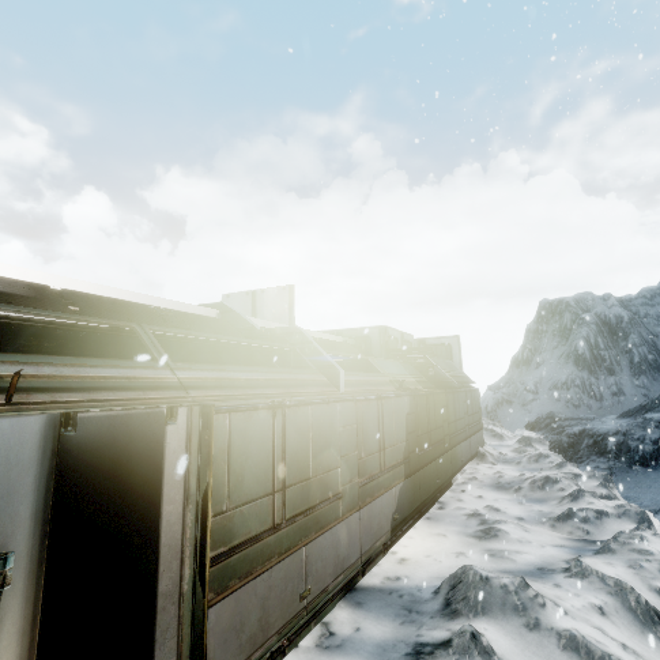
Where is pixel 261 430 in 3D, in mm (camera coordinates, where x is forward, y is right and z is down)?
(5226, -791, 1168)

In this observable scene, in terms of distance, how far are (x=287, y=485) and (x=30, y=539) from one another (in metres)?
3.18

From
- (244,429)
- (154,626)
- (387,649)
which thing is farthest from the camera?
(387,649)

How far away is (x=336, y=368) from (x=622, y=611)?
527cm

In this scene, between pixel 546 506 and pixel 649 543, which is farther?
pixel 546 506

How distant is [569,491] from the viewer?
40.9ft

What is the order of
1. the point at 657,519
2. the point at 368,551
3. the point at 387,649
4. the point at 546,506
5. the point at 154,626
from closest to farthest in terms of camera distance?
the point at 154,626
the point at 387,649
the point at 368,551
the point at 546,506
the point at 657,519

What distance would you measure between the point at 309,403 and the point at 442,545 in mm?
4824

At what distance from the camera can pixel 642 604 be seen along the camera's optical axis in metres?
6.16

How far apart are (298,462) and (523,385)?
32767 mm

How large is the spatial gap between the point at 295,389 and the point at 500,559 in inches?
194

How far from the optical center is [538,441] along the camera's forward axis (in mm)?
21462

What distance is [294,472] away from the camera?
19.0 ft

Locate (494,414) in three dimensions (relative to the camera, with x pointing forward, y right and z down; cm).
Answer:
(3283, 1232, 624)

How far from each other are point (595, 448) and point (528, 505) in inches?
349

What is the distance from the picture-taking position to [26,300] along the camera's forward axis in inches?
209

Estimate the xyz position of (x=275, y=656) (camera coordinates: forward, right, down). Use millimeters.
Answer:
(5179, -601, 3632)

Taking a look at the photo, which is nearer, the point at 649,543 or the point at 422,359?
the point at 649,543

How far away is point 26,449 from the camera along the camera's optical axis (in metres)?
2.68

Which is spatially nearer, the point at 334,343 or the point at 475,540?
the point at 475,540

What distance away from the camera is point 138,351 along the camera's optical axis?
1030 cm

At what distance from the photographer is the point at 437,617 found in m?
5.97

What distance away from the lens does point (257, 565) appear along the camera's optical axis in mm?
5002
